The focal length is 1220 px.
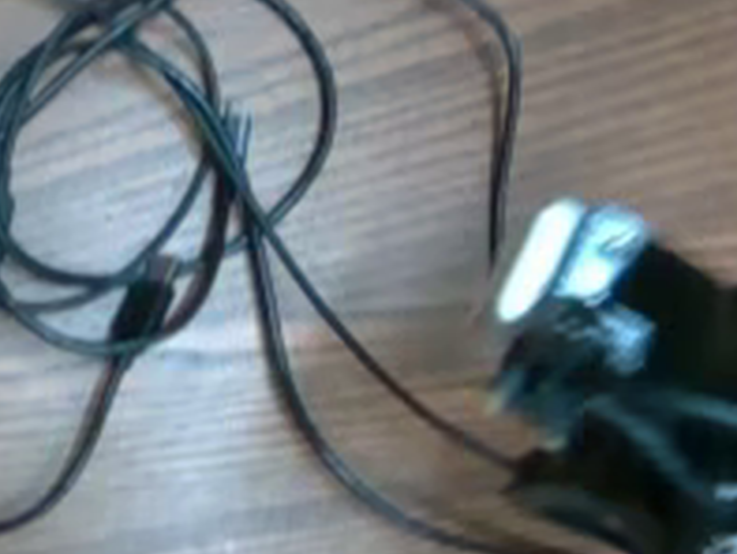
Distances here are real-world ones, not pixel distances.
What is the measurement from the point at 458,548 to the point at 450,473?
0.029m

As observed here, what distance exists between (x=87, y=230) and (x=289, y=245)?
8.2 cm

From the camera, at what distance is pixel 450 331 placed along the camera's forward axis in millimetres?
511

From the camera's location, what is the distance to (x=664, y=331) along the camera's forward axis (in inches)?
14.11

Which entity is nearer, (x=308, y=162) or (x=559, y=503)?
(x=559, y=503)

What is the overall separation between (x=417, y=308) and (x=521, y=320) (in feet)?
0.552

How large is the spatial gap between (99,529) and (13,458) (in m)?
0.043

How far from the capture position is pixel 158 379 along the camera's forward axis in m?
0.473

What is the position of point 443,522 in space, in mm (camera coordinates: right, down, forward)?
(27, 96, 502)

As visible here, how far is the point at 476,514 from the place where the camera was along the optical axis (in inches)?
19.94

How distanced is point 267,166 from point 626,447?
200mm

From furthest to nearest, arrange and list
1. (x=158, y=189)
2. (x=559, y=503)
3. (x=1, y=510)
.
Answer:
(x=158, y=189), (x=1, y=510), (x=559, y=503)

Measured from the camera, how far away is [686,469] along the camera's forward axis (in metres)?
0.348

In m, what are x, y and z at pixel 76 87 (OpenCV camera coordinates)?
(-0.117, -0.076, 0.475)

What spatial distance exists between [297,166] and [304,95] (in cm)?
3.0

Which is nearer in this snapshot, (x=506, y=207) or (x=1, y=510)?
(x=1, y=510)

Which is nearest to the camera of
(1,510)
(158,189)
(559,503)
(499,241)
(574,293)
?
(574,293)

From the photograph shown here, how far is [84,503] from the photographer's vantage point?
1.508ft

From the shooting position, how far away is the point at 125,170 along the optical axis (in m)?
0.477

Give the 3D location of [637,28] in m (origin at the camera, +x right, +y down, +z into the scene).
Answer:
(0.113, -0.108, 0.552)

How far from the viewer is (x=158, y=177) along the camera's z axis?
482mm

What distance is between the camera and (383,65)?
1.690 feet
